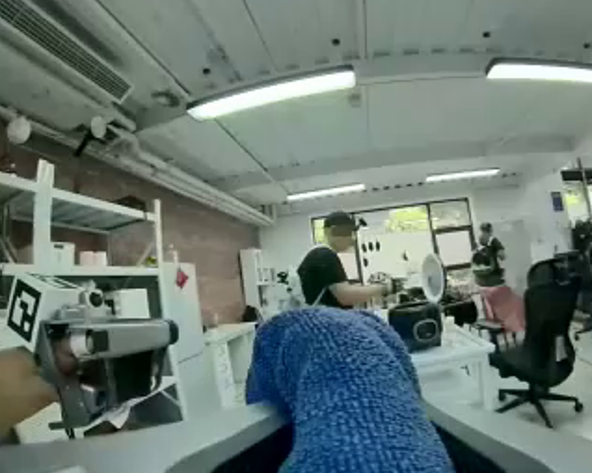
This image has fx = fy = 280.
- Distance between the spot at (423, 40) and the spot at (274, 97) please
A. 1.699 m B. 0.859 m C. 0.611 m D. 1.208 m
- D. 1.208 m
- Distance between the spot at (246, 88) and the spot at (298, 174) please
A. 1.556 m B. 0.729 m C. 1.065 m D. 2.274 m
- D. 2.274 m
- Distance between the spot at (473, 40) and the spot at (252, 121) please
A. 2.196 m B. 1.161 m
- A. 2.196 m
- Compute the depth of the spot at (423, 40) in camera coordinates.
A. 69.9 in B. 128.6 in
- A. 69.9 in
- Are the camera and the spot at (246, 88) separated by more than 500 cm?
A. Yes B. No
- B. No
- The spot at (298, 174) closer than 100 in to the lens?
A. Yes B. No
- B. No
